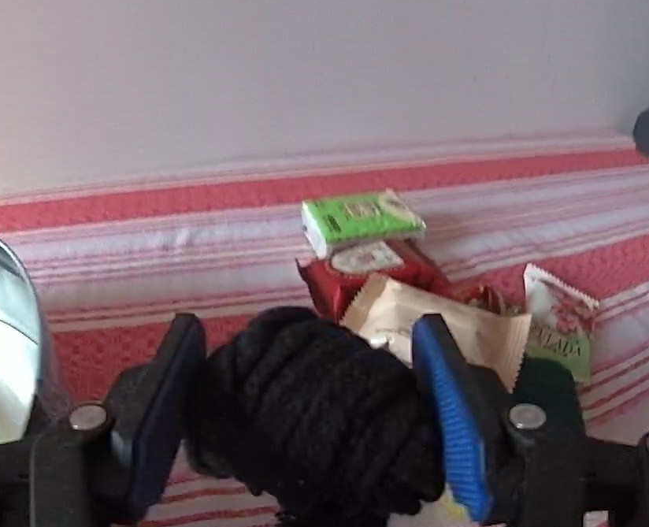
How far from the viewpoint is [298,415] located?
3.78 inches

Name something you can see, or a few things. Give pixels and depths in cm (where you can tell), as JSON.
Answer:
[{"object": "red packet", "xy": [369, 270]}, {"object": "beige wrapper", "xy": [487, 342], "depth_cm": 18.3}, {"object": "green tissue pack", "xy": [361, 219], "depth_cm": 30.0}, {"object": "pink-and-green PULADA snack", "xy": [558, 333], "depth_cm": 22.9}]

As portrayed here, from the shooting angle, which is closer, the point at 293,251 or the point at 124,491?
the point at 124,491

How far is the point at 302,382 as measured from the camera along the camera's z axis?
100 mm

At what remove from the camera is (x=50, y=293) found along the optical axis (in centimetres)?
26.2

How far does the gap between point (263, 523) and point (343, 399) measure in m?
0.10

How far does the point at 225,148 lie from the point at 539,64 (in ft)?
1.25

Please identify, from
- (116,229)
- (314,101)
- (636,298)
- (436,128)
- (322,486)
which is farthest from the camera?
(436,128)

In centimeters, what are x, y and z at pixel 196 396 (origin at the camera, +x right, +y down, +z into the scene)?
(-2.8, 3.0, 10.3)

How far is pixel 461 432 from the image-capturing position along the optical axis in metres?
0.08

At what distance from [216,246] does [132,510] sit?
25.8cm

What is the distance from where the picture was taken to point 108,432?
7.5 cm

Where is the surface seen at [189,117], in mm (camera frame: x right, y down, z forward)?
(-121, -129, 407)

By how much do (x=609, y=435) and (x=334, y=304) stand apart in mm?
154

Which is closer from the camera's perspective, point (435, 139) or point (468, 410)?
point (468, 410)

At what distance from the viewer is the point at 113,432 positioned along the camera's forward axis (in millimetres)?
74

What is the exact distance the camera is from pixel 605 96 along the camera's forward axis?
566 millimetres

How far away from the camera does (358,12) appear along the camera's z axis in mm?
399
